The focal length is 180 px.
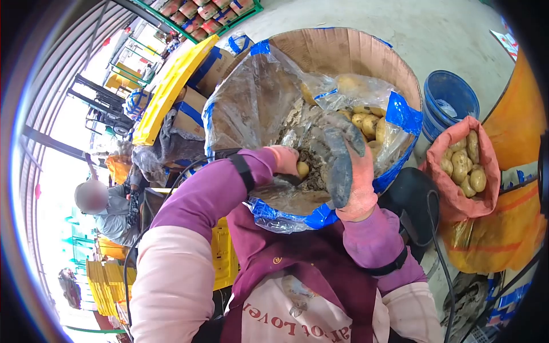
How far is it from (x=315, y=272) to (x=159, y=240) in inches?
8.35

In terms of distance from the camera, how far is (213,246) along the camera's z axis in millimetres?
601

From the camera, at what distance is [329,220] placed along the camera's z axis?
0.865 feet

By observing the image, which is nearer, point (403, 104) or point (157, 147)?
point (403, 104)

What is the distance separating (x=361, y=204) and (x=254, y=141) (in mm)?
379

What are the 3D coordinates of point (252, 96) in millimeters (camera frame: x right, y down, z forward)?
(-82, -208, 438)

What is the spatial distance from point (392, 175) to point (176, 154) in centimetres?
71.8

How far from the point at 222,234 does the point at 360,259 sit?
0.551 metres

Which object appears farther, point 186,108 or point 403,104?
point 186,108

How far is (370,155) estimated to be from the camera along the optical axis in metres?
0.214

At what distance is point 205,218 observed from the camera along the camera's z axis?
0.254 meters

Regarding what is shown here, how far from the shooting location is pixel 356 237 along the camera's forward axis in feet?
0.749

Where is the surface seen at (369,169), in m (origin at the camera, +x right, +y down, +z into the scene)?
(0.109, -0.006, 0.206)

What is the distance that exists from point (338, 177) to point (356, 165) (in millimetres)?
28

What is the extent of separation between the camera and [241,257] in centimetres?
44.1

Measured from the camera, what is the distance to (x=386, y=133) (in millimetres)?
229

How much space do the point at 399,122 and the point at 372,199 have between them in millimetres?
124

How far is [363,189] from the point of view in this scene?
203 mm

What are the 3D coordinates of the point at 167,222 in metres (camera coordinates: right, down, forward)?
(-0.161, 0.067, 0.199)

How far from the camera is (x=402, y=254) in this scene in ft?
0.700
